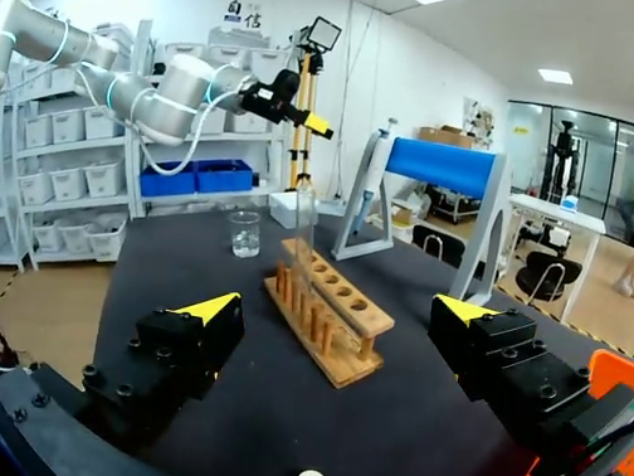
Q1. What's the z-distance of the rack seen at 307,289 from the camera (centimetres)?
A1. 33.0cm

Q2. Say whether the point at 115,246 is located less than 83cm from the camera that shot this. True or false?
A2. false

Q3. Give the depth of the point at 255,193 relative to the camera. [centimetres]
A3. 196.6cm

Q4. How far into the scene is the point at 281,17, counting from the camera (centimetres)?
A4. 189.6cm

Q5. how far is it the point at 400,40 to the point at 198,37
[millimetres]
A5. 2457mm

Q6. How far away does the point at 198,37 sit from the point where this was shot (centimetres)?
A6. 166.7cm

